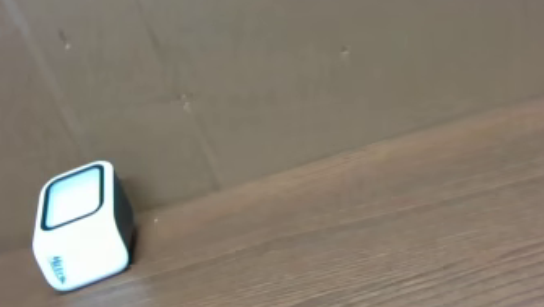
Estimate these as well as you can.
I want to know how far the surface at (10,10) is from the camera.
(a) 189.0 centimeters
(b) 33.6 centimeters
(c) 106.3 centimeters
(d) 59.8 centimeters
(d) 59.8 centimeters

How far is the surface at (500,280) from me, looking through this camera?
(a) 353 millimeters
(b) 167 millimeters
(a) 353 millimeters

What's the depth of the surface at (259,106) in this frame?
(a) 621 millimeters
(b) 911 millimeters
(a) 621 millimeters

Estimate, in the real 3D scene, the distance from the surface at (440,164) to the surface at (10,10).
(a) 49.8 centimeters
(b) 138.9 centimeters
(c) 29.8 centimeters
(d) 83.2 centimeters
(a) 49.8 centimeters

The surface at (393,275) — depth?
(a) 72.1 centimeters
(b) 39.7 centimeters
(b) 39.7 centimeters

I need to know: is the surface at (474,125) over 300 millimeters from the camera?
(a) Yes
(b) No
(a) Yes

